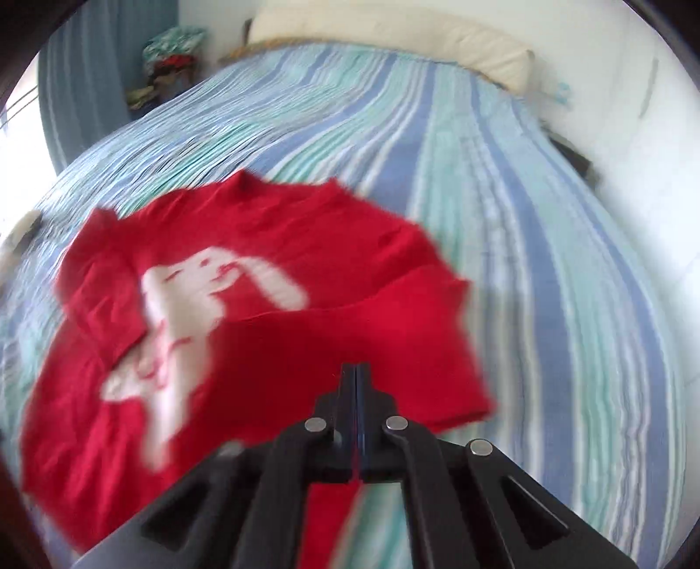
(1) please estimate depth for pixel 446,300
Solution: approximately 0.191 m
(2) What's the z-distance of the sweater near 306,350 from the camera?
Solution: approximately 0.184 m
(3) Depth estimate for pixel 244,178, please.
Solution: approximately 0.301 m
(4) Estimate the camera's range to pixel 333,460.
Solution: approximately 0.065 m
(5) delta depth pixel 461,91 vs pixel 281,193?
Solution: approximately 0.523 m
(6) Tell me how far into the scene pixel 543,447 sits, measured from the camera.
Solution: approximately 0.155 m
(7) distance camera pixel 320,377
Solution: approximately 0.176 m
